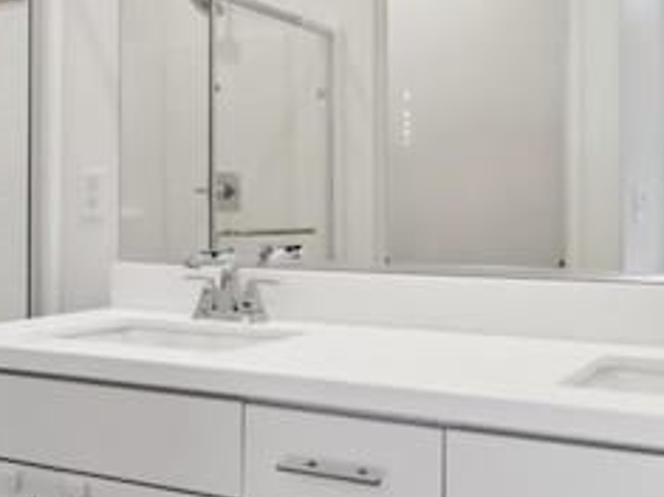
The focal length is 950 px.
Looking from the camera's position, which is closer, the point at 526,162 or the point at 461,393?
the point at 461,393

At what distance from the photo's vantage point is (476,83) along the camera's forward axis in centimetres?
167

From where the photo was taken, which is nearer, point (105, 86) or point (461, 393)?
point (461, 393)

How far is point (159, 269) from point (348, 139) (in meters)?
0.54

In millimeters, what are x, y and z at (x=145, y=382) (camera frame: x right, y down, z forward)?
(-263, 188, 1348)

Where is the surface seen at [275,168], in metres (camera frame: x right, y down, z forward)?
(-0.11, -0.16, 1.92)

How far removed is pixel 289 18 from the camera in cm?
188

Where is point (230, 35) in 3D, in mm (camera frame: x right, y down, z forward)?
(-212, -444, 1964)

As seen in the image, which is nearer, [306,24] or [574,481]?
[574,481]

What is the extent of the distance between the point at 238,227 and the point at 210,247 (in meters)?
0.09

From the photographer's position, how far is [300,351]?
145 centimetres

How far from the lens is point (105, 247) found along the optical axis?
214 centimetres

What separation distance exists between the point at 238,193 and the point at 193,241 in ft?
0.51

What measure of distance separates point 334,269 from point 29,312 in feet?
2.59

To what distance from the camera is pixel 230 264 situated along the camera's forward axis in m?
1.85

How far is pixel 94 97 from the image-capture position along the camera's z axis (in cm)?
214

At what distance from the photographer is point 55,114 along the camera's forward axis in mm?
2184

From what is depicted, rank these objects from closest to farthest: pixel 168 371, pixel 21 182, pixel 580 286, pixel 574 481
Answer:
1. pixel 574 481
2. pixel 168 371
3. pixel 580 286
4. pixel 21 182

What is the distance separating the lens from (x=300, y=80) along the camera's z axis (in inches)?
73.5

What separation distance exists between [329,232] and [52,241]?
28.6 inches

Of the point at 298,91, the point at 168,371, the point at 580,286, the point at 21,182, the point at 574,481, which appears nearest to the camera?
the point at 574,481

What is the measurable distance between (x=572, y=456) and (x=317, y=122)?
0.97 m

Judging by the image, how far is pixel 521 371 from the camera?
50.5 inches
